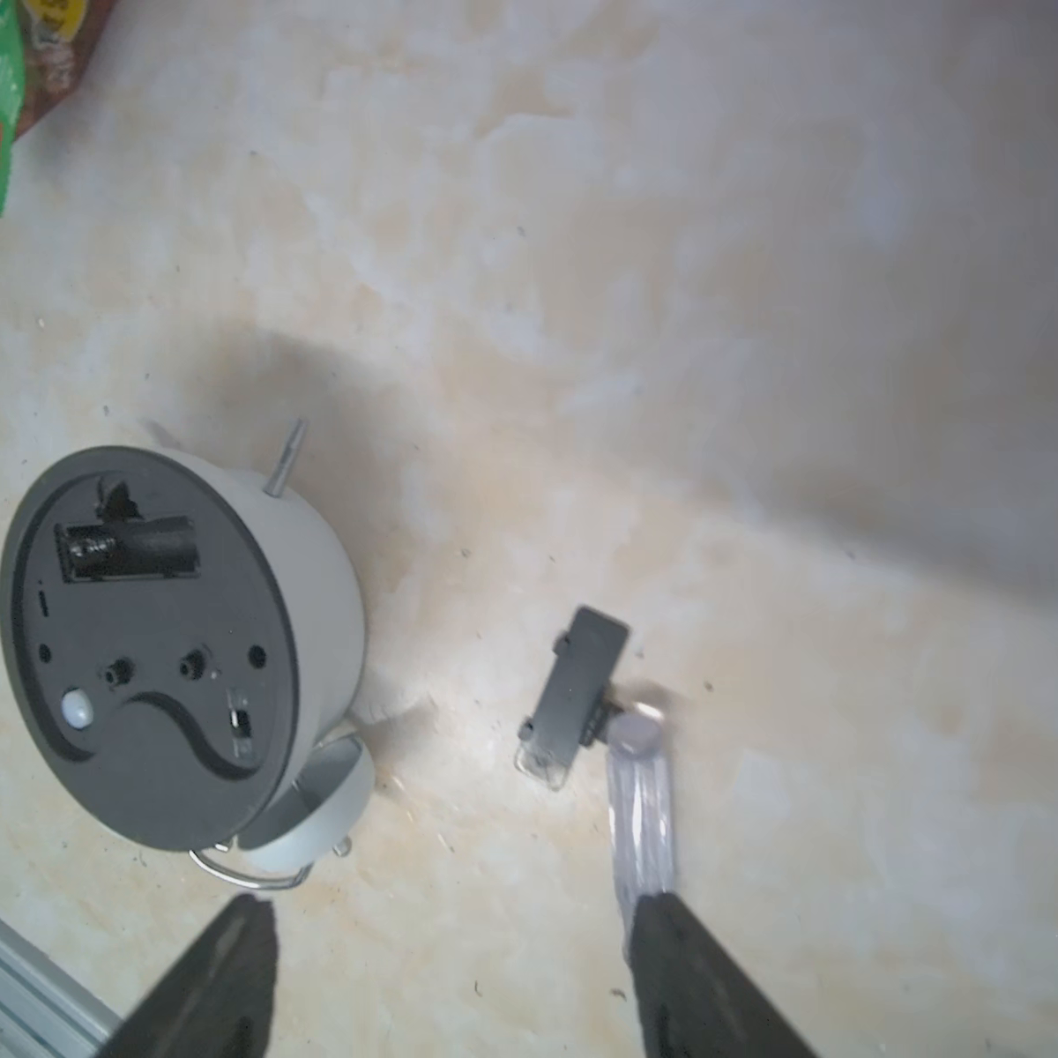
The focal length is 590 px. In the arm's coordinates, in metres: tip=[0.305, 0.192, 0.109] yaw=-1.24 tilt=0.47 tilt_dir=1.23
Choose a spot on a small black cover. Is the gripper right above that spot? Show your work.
Small black cover: pixel (577, 697)
Where the gripper would land: (573, 687)
Error right in the image ≈ 0.002 m
Error up in the image ≈ -0.003 m
Image right, in the arm's axes = (cos(yaw), sin(yaw)) = (cos(-1.24), sin(-1.24)) = (0.325, -0.946)
Image up, in the arm's axes = (-sin(yaw), cos(yaw)) = (0.946, 0.325)
Move = error right × image right + error up × image up = 0.002 × (0.325, -0.946) + (-0.003) × (0.946, 0.325) = (-0.002, -0.003) m
Goal = tip + move = (0.305, 0.192) + (-0.002, -0.003) = (0.303, 0.189) m
Length of the move = √((-0.002)² + (-0.003)²) = 0.004 m
Lined up (within 0.02 m)? 0.004 < 0.02, so yes
